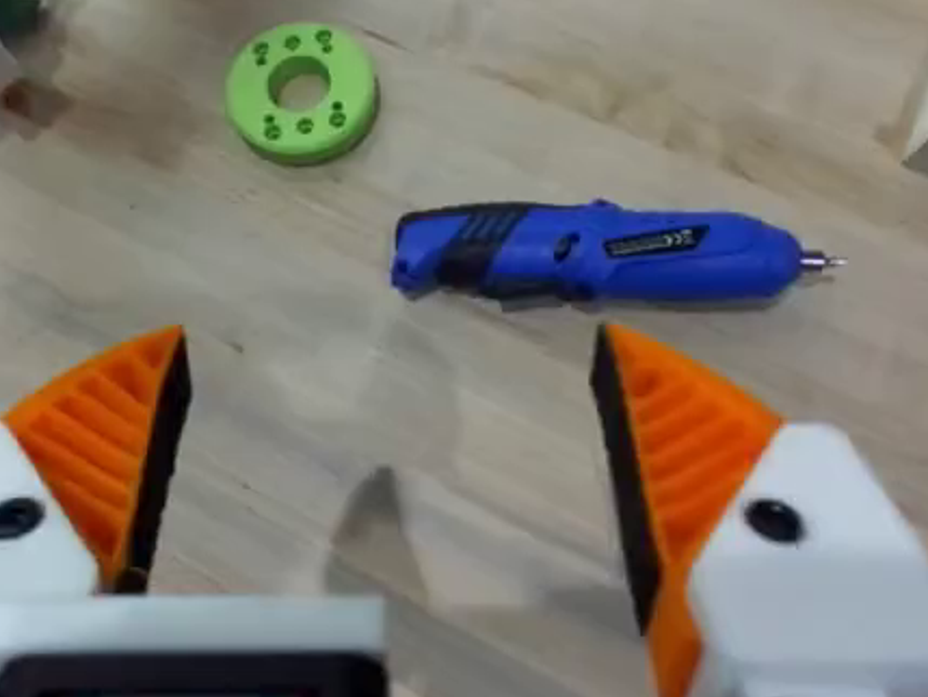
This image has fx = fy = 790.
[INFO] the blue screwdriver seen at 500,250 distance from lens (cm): 40
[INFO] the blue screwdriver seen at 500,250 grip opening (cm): 5
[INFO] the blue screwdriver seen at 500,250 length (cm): 22
